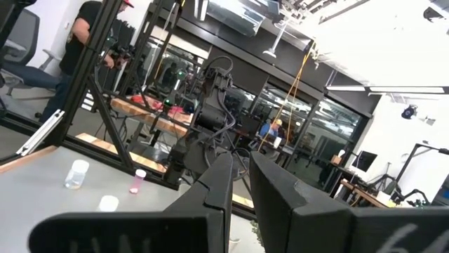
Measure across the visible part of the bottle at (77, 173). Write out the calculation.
Real size ≈ 6.9 cm
Edge pixels: (70, 188), (84, 160)
Size in the image = √((84 − 70)² + (188 − 160)²) = 31 px
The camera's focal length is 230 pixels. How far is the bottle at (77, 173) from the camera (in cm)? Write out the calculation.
Depth = focal length × real size / size in the image = 230 × 6.9 / 31 = 51.2 cm
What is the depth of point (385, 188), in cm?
341.7
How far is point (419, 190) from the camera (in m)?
3.240
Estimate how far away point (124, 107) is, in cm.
163.6
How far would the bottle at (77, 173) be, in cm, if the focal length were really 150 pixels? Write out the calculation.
Depth = focal length × real size / size in the image = 150 × 6.9 / 31 = 33.4 cm
